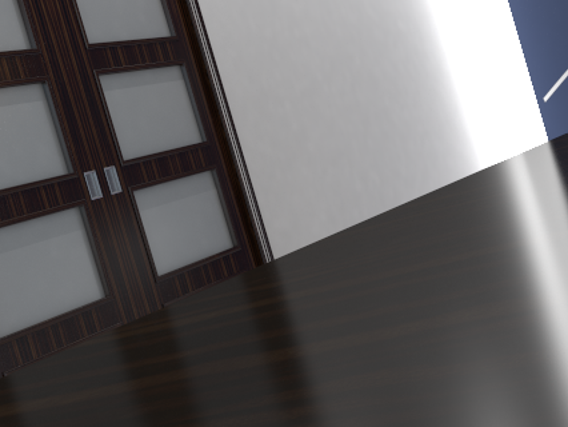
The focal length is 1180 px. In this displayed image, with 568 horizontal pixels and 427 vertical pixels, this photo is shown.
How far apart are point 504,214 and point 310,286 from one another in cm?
13

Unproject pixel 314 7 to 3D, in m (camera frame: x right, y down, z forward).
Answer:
(0.15, -1.03, 5.88)

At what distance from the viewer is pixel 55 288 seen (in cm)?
405

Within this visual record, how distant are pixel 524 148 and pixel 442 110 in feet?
3.85

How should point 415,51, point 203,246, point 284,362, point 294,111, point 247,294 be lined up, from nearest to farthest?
point 284,362, point 247,294, point 203,246, point 294,111, point 415,51

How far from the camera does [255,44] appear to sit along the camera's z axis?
535 cm

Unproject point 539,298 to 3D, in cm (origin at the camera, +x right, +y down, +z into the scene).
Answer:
(8, 3, 37)

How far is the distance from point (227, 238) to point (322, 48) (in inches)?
54.2

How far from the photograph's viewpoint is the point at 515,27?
24.3 feet

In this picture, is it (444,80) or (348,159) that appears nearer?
(348,159)

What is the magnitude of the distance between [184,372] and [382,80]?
19.6ft

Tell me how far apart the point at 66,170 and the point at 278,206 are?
4.07 feet

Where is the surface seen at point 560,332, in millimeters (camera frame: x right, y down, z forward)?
(73, 31, 307)

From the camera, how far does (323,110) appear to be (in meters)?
5.73

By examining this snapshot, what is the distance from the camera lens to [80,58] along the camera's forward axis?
4.38 metres

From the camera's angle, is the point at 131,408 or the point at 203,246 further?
the point at 203,246

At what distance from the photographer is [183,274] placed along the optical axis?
4600 millimetres

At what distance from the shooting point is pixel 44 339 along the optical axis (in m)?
3.94

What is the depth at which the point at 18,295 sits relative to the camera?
3.91m

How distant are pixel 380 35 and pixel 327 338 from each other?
6130mm

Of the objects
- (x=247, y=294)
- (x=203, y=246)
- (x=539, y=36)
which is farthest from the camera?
(x=539, y=36)

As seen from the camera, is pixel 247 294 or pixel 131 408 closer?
pixel 131 408

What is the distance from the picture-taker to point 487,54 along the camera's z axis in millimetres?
7708
